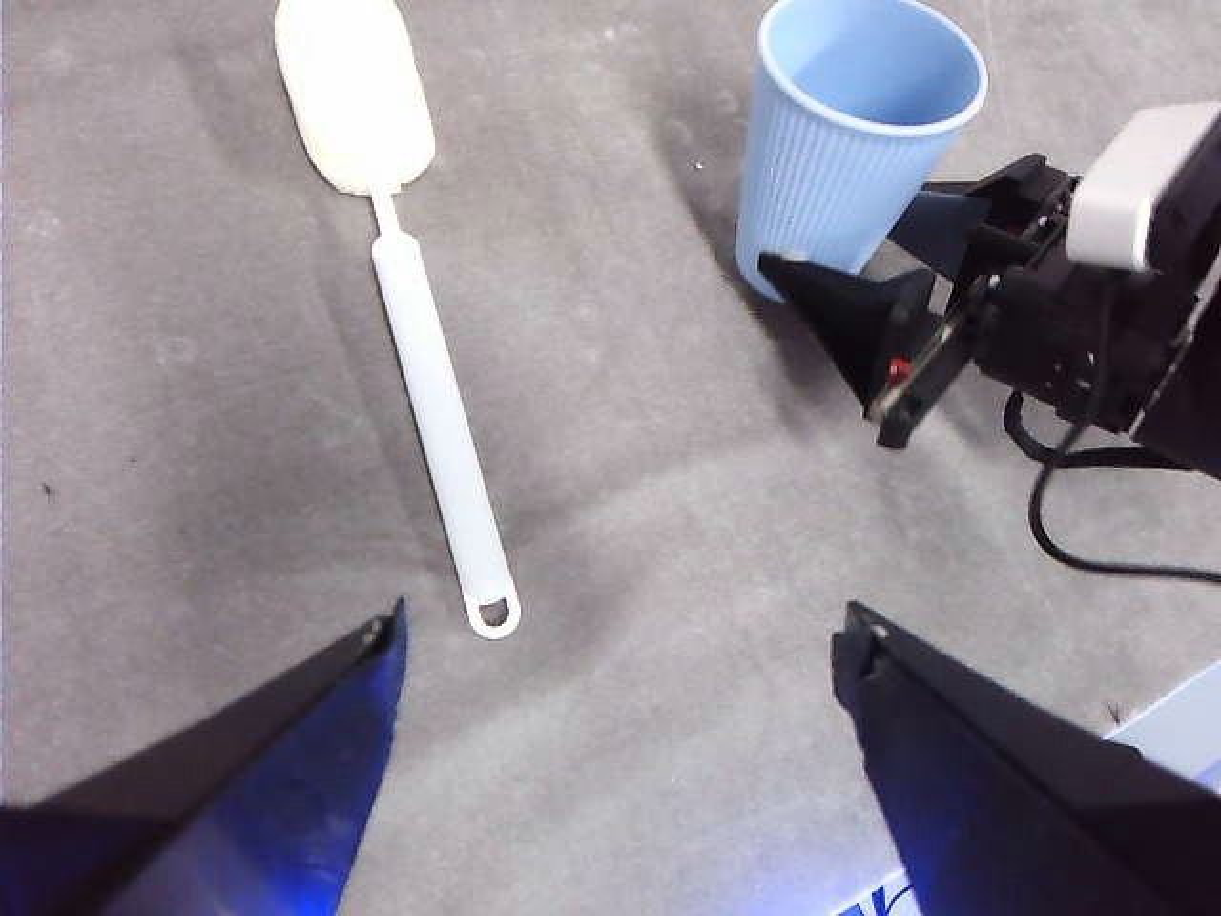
**In the camera image, which way should you not move to go from the handle toward the light blue ribbed cup, right or left? Answer in JSON.**
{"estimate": "left"}

**If you stood opposite the camera facing the lens, which side is the light blue ribbed cup on, right or left? Answer in JSON.**
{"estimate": "left"}

**If the photo is trimmed a little at a time from the bottom, which of the light blue ribbed cup or the handle gets cut off first? Answer in JSON.**
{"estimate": "the handle"}

